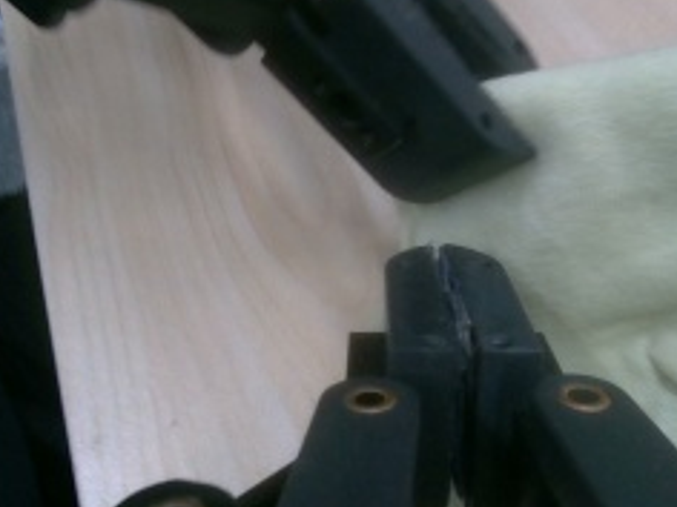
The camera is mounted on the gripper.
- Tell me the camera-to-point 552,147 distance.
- ~9.3 centimeters
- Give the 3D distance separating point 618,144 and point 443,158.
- ~2.8 centimeters
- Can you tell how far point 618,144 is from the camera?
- ~9.6 centimeters
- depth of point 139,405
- ~12.8 centimeters
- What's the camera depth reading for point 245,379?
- ~12.7 centimeters
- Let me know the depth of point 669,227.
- ~9.7 centimeters
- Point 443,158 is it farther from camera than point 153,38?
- nope
